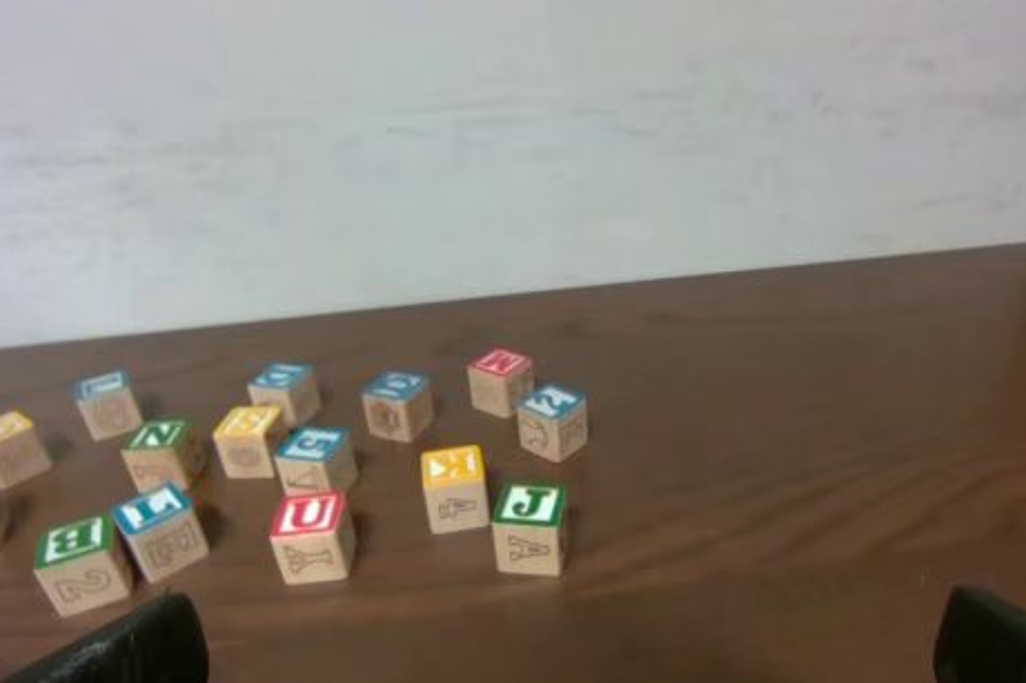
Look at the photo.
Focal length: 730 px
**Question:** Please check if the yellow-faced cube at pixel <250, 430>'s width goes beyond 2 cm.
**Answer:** yes

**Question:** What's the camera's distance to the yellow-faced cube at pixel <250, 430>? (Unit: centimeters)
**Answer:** 39.9

